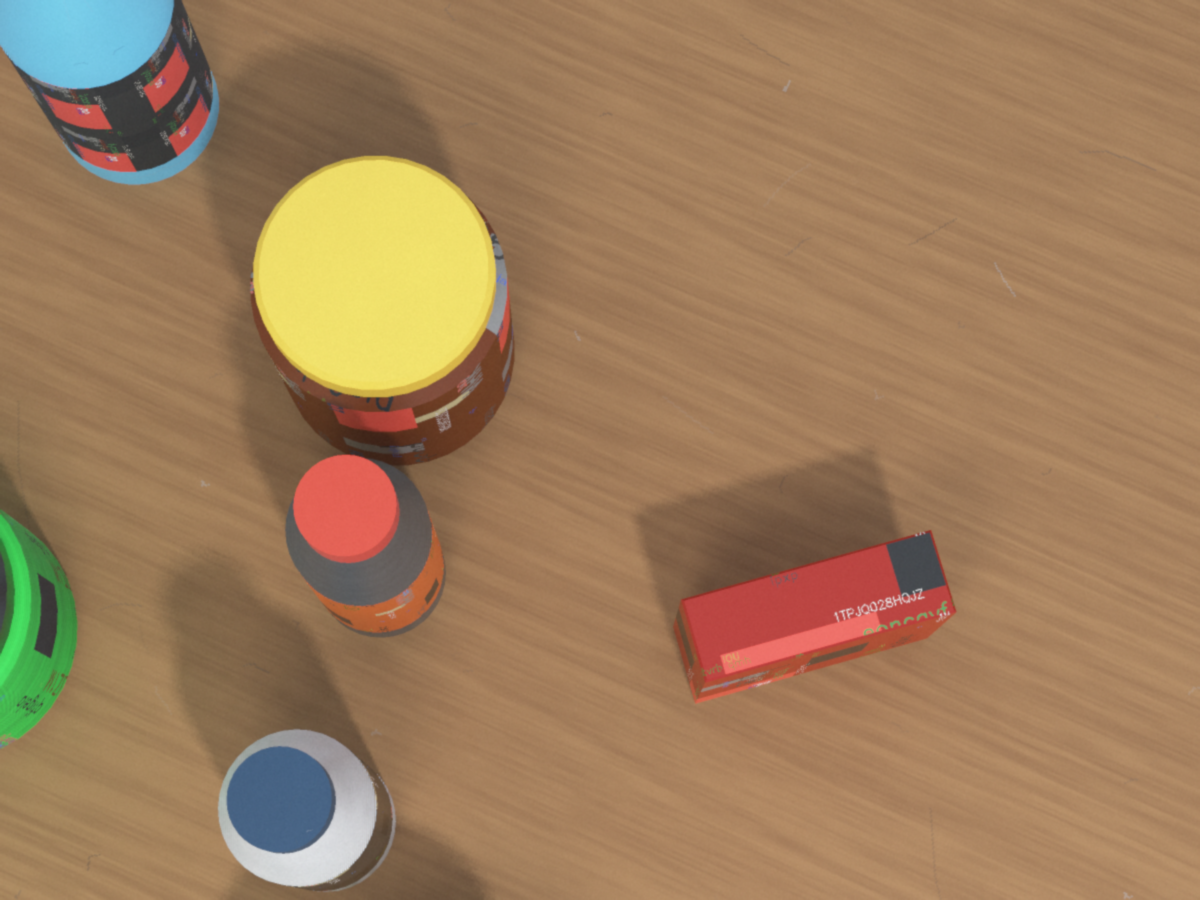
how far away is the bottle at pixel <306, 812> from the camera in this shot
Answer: 28.3 in.
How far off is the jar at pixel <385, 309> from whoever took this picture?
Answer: 30.3 in.
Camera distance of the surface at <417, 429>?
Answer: 32.2 in.
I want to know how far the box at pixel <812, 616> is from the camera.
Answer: 31.4 in.
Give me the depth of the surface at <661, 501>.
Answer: 34.5 in.
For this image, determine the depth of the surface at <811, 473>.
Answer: 34.6 in.
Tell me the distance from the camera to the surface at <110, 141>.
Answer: 33.4 in.
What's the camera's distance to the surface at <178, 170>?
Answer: 35.3 in.
